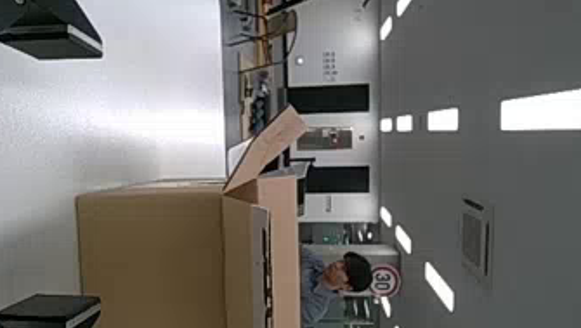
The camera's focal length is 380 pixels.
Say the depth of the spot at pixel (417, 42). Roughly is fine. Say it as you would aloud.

Six hundred seventy-two centimetres

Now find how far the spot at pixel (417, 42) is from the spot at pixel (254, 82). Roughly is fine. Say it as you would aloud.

Three hundred twenty-six centimetres

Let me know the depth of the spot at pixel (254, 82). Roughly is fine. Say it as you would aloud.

Five hundred twenty-one centimetres

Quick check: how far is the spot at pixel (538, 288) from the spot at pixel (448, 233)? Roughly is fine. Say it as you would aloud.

Two hundred twelve centimetres

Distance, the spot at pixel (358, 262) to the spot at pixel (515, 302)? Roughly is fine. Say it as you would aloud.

Two hundred twenty-four centimetres

